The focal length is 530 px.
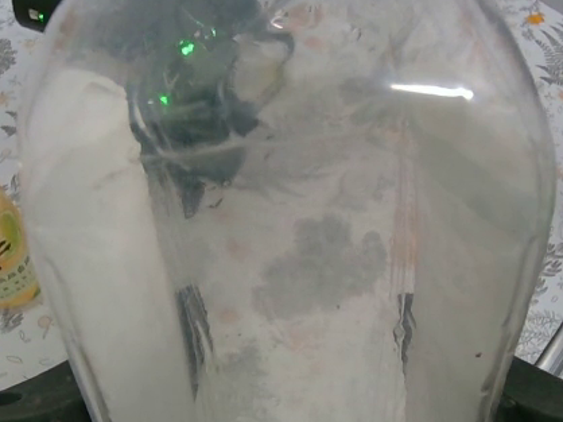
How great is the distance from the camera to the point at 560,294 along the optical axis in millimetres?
476

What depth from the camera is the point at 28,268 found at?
0.40 metres

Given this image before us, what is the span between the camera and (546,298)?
473 mm

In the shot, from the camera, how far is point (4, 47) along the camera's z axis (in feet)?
1.89

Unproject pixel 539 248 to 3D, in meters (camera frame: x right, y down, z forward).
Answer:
(0.245, 0.036, 0.490)

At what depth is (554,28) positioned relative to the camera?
2.188ft

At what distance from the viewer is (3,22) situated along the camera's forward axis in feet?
1.95

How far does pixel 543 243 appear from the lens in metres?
0.50

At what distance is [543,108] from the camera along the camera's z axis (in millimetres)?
587

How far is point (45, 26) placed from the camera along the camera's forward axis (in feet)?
1.01
